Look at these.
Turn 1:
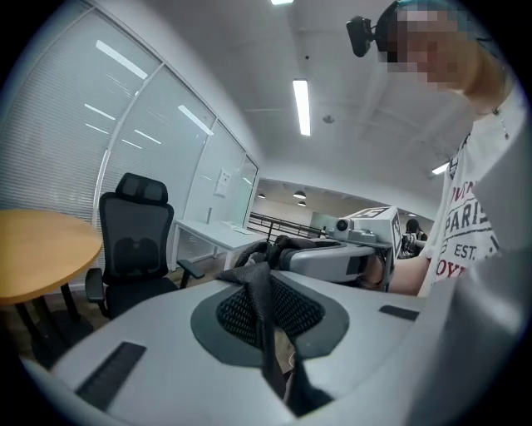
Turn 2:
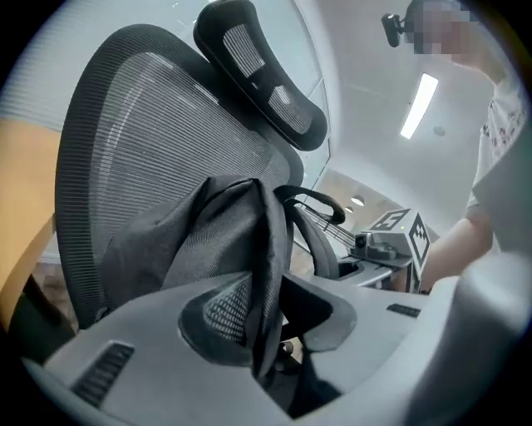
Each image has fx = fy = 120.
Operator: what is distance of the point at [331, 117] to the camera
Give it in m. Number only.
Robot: 1.64
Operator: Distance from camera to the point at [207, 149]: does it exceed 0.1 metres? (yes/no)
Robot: Yes
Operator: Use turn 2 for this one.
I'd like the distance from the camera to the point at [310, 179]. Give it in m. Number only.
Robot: 2.45
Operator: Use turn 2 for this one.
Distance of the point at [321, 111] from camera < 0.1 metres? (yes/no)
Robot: No
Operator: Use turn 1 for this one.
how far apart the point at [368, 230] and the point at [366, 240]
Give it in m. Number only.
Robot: 0.02
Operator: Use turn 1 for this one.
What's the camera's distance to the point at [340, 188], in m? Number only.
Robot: 2.96
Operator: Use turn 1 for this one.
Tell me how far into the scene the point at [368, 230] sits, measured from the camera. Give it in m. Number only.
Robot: 0.15
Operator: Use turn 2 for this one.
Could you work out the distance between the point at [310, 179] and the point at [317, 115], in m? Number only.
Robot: 2.35
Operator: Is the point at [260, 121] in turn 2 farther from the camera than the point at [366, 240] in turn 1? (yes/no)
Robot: Yes
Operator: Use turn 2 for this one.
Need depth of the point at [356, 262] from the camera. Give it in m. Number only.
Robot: 0.14
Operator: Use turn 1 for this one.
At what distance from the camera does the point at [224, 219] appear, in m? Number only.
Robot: 2.56
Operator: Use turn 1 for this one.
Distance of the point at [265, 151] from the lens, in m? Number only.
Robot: 3.63
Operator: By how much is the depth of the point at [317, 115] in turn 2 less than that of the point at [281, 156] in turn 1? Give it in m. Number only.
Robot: 3.23
